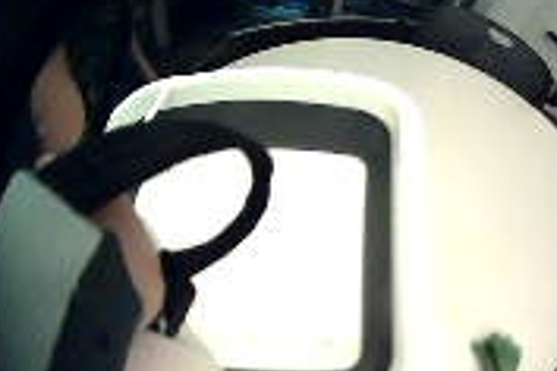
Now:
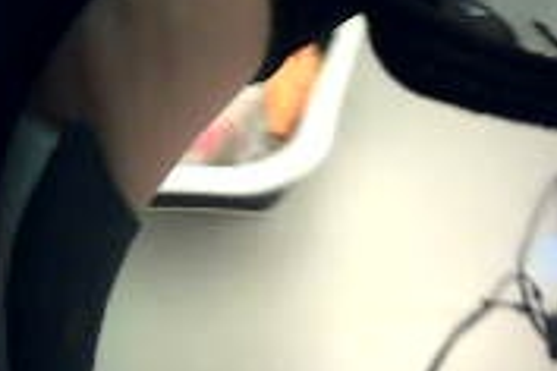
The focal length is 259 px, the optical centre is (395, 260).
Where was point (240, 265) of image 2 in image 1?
out of view
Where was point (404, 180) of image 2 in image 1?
[466, 296]
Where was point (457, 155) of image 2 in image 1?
[512, 248]
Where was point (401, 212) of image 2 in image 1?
[466, 335]
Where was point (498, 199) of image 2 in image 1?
[550, 291]
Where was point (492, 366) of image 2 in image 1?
out of view
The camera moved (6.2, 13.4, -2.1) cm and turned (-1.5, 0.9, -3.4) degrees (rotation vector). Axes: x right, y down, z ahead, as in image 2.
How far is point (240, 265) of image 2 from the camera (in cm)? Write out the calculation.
Match in image 1: out of view, so can't triangulate
Depth by eye ≈ 22.3 cm
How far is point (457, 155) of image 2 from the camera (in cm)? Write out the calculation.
Match in image 1: (512, 248)
Lens distortion: too large to triangulate
Depth by eye ≈ 34.0 cm
